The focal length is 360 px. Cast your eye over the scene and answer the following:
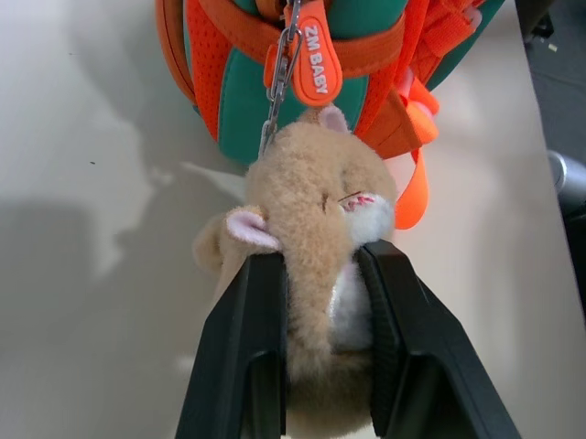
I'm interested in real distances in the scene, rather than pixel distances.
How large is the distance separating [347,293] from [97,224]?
0.449 feet

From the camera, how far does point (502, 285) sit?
21.2cm

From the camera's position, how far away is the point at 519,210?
238 mm

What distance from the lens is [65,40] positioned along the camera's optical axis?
0.204m

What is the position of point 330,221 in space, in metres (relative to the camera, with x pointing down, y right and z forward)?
(0.000, 0.009, 0.082)

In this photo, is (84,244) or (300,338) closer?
(300,338)

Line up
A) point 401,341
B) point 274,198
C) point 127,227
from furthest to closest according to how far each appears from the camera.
point 127,227 > point 274,198 > point 401,341

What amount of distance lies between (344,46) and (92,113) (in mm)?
140

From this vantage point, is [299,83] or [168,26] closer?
[299,83]

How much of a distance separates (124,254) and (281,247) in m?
0.111

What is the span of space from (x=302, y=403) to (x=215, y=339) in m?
0.023

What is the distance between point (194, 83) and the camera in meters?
0.147

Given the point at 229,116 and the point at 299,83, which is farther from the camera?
the point at 229,116

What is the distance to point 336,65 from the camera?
103 millimetres

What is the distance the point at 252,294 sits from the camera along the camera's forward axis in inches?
2.67

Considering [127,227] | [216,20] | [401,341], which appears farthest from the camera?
[127,227]

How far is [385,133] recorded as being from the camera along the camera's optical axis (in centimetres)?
17.0

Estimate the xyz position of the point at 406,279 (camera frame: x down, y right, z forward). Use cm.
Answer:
(1.2, 2.3, 7.4)

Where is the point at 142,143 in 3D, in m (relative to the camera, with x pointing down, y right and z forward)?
(-0.040, -0.077, 0.185)

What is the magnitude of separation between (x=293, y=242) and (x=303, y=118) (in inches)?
1.85

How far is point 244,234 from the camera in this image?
8.1 centimetres

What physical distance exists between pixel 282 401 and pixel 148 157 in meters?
0.152

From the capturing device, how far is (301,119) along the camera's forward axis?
108 mm
